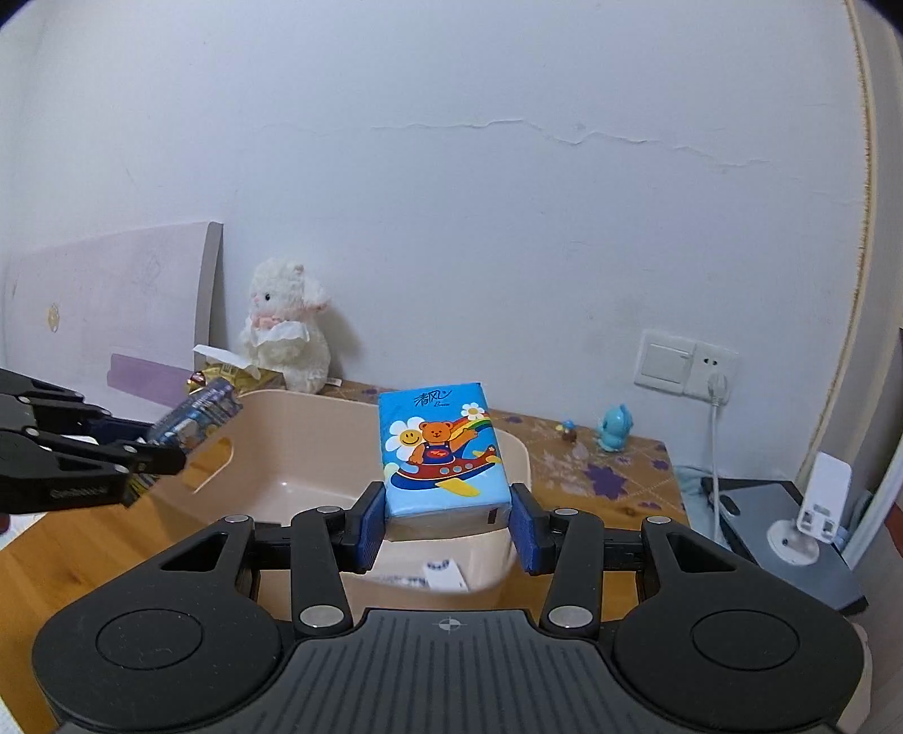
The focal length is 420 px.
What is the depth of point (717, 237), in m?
0.502
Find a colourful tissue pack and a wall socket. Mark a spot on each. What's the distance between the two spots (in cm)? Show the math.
Colourful tissue pack: at (446, 485), depth: about 13.5 cm
Wall socket: at (678, 365), depth: about 58.9 cm
Gap across the image: about 36.5 cm
Depth gap = 58.9 - 13.5 = 45.4 cm
Total distance = sqrt(gap across the image^2 + depth gap^2) = sqrt(36.5^2 + 45.4^2) = 58.3 cm
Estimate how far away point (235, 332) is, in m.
0.780
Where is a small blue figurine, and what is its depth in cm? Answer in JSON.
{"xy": [616, 427], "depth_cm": 57.8}
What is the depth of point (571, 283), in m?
0.592
